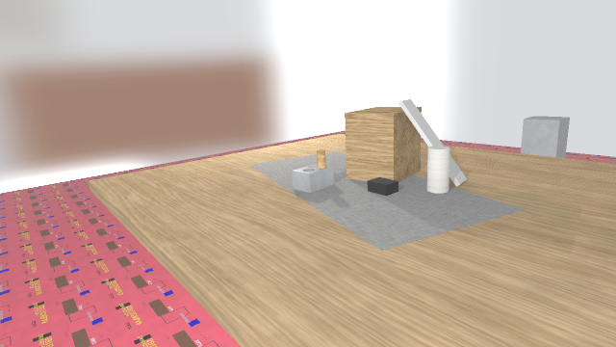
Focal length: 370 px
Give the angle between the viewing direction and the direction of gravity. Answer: 76°
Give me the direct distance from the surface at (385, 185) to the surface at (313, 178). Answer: 5.4 inches
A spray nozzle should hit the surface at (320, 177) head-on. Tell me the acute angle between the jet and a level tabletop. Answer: 0°
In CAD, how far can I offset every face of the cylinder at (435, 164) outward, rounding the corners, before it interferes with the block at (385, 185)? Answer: 2.0 inches
